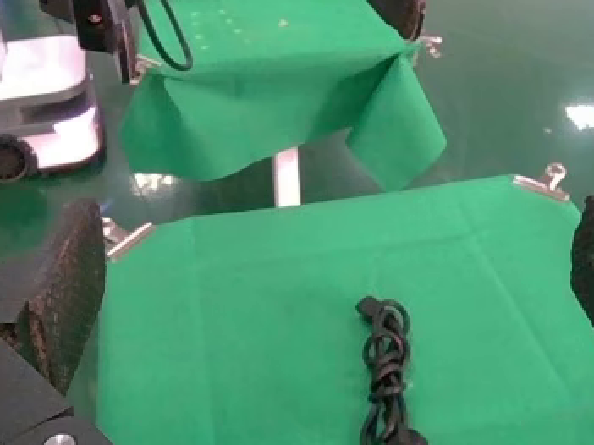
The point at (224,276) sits 0.817 m from the camera.
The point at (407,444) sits 0.620 m from the camera.
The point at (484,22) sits 2.386 m from the camera.
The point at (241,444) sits 0.645 m from the camera.
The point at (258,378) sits 0.703 m from the camera.
